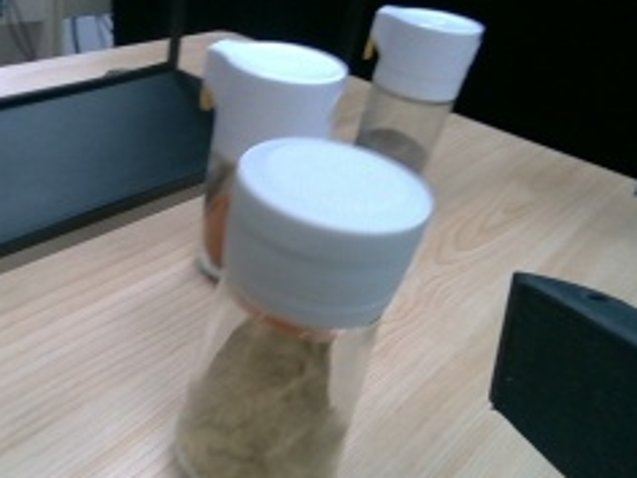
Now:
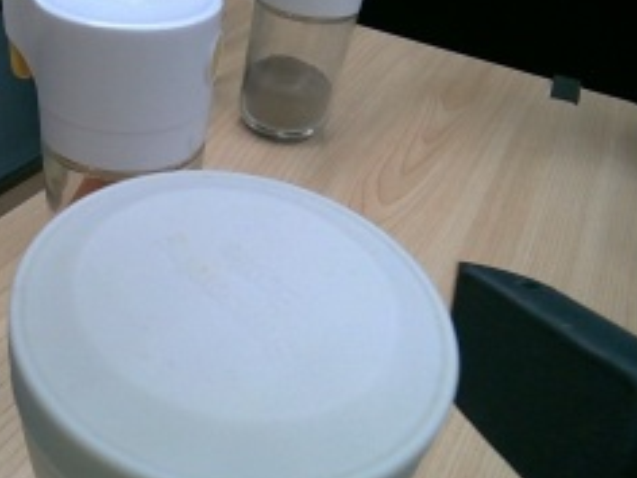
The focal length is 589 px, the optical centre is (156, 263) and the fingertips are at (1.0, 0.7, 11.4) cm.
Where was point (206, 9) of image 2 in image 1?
[336, 75]
